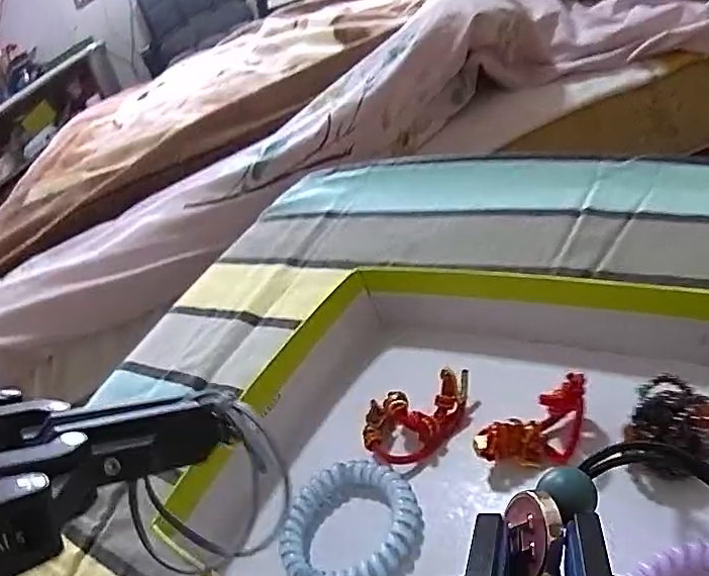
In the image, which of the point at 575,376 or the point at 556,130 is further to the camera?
the point at 556,130

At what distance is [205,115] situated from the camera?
88.1cm

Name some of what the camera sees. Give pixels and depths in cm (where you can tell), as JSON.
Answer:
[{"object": "round pink charm", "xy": [531, 540], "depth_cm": 10.9}, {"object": "dark beaded bracelet", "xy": [673, 423]}, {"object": "light blue coil band", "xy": [355, 535]}, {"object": "teal bead", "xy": [572, 494], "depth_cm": 11.4}]

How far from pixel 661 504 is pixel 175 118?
1185mm

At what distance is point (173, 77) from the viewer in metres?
1.750

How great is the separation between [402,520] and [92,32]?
2911 mm

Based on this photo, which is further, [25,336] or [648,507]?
[25,336]

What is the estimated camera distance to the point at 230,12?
2.433 meters

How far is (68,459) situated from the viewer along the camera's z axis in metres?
0.142

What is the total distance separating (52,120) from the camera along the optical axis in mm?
2413

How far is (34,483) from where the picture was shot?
0.410ft

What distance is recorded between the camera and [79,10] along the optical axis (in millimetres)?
2451

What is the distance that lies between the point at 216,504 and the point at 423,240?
19.0cm

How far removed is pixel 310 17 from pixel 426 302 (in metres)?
1.556

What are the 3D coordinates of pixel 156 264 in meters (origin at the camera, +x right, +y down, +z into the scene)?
(-0.225, -0.031, 0.678)

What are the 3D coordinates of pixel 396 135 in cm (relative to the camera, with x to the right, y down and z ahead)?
(4.4, -18.1, 73.1)

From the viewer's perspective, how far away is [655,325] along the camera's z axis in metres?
0.209

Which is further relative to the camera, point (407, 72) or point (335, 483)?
point (407, 72)
